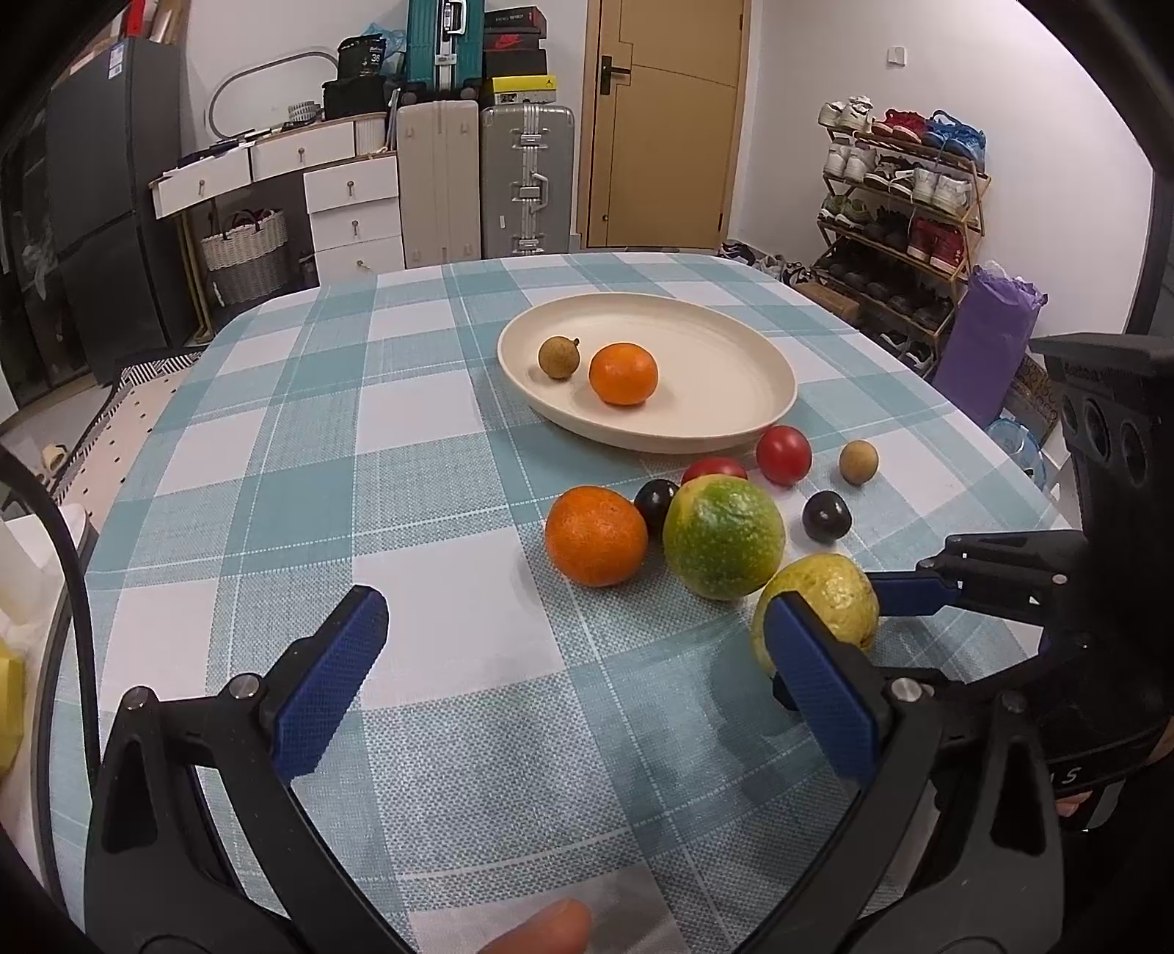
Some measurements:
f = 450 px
[request] Can you confirm whether the table orange at 596,535 is narrower than 9 cm?
[reply] yes
[request] The yellow guava is the goal: which vertical direction on screen gets the shoe rack at 902,221 there?
[reply] down
[request] For moving the table orange at 596,535 to the shoe rack at 902,221, state the direction in the image: up or down.
[reply] up
[request] To get to the yellow guava in this view, which way must the table orange at 596,535 slide, left or right?
[reply] right
[request] which way does the shoe rack at 902,221 need to move to get to the table orange at 596,535? left or right?
[reply] left
[request] If the shoe rack at 902,221 stays put, does the yellow guava need a nudge closer to the camera or farther from the camera to meet it?
[reply] farther
[request] Is the table orange at 596,535 at a larger or smaller distance from the camera than the shoe rack at 902,221? Say farther or closer.
[reply] closer
